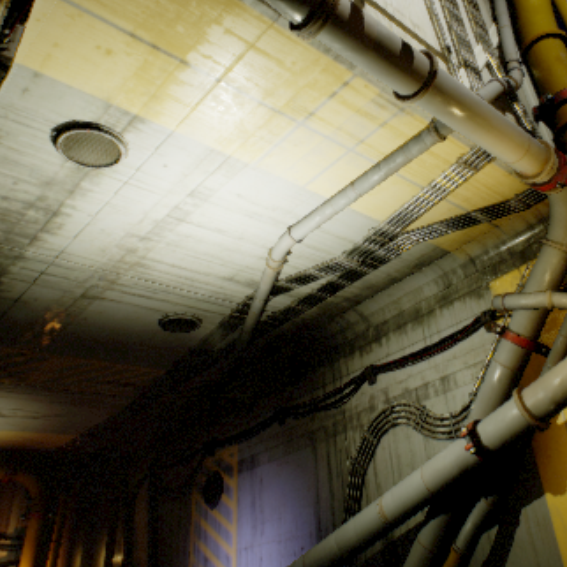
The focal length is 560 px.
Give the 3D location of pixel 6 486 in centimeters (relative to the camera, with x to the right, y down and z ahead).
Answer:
(-799, 582, 1962)

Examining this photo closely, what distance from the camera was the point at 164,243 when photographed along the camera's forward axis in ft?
31.4

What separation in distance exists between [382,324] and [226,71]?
6.99 m

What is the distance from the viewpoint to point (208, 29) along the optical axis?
581cm

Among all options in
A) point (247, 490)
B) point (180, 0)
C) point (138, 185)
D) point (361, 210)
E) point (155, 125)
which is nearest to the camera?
point (180, 0)

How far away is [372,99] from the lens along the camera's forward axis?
670 cm

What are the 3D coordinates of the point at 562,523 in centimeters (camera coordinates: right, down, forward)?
(399, 336, 798)

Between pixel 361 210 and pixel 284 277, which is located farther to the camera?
pixel 284 277

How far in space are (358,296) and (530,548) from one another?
17.5ft

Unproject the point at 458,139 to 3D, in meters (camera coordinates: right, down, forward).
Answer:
(2.46, -2.02, 7.40)

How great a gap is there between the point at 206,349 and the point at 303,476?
3431mm

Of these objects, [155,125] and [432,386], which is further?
[432,386]

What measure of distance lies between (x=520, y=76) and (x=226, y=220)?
5.43 m

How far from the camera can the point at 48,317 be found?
1178 centimetres

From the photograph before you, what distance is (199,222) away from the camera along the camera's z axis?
29.7ft

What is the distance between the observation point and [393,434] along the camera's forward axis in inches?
432

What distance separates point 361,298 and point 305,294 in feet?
4.12

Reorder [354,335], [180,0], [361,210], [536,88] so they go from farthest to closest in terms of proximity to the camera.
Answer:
[354,335]
[536,88]
[361,210]
[180,0]

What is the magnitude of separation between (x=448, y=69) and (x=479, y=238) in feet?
11.0

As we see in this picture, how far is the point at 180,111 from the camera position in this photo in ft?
22.6

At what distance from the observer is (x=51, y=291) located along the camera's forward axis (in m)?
10.8

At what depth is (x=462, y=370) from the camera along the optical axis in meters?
9.95
